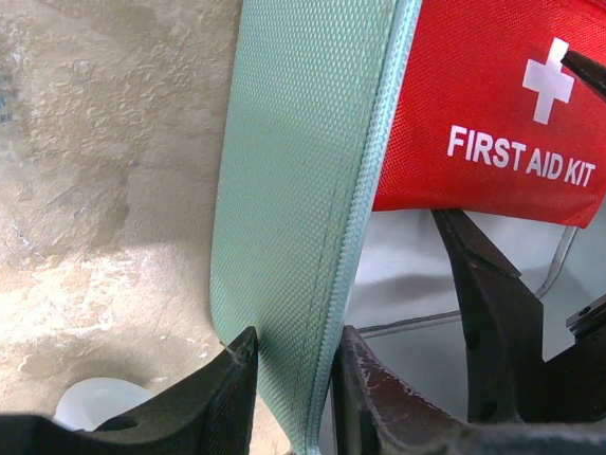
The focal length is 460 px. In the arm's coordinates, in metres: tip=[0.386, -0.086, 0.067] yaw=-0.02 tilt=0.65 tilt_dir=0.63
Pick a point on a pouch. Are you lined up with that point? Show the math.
Pouch: pixel (506, 95)
Where the gripper would land if lowered vertically: (239, 268)
Offset right in the picture ≈ 0.114 m
Offset up in the picture ≈ 0.066 m
Picture right, in the arm's axes = (cos(yaw), sin(yaw)) = (cos(-0.02), sin(-0.02)) = (1.000, -0.020)
Picture up, in the arm's axes = (-sin(yaw), cos(yaw)) = (0.020, 1.000)
Move = offset right × picture right + offset up × picture up = 0.114 × (1.000, -0.020) + 0.066 × (0.020, 1.000) = (0.115, 0.064) m
Target = tip + move = (0.386, -0.086) + (0.115, 0.064) = (0.501, -0.022) m
Length of the move = √(0.115² + 0.064²) = 0.132 m
Lined up (within 0.02 m)? 0.132 ≥ 0.02, so no
